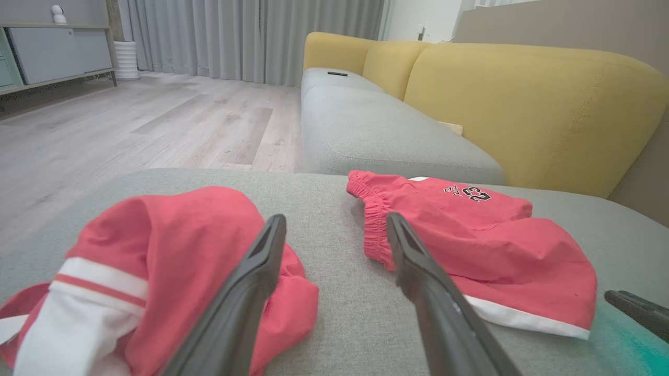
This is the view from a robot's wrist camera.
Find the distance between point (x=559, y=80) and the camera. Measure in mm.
654 millimeters.
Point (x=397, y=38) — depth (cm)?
Estimated at 263.3 centimeters.
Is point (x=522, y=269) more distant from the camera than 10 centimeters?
Yes
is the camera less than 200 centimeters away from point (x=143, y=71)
No
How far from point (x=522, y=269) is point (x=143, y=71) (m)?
It's about 4.171 meters.
